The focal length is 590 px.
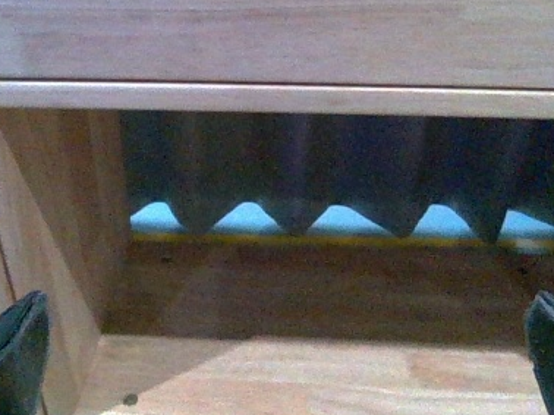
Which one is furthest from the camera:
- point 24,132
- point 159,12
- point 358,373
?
point 358,373

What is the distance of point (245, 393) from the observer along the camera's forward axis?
607 mm

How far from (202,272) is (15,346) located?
70.5cm

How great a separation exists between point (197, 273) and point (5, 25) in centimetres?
50.0

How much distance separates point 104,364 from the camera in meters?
0.625

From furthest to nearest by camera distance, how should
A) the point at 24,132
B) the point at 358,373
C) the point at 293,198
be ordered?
the point at 293,198, the point at 358,373, the point at 24,132

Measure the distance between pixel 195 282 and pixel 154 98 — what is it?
1.467 ft

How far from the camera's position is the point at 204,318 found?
2.291ft

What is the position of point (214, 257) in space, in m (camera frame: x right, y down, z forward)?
(-0.088, 0.069, 0.816)

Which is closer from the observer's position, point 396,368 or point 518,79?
point 518,79

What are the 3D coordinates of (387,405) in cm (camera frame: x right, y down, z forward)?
(11.0, 19.9, 60.3)

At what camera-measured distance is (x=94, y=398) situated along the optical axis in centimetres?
59.0

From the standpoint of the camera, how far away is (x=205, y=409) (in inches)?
23.14

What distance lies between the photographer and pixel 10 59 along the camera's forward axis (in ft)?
1.095

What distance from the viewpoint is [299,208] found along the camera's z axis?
2.642 feet

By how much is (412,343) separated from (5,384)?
643mm

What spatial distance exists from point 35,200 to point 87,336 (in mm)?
210

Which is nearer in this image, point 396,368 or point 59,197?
point 59,197

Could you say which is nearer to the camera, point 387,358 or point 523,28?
point 523,28

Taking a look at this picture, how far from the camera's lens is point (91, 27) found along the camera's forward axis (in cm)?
32.3

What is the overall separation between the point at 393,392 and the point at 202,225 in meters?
0.345

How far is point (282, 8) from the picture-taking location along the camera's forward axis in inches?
12.52

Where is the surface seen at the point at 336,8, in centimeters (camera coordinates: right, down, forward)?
(3.2, -11.0, 31.9)
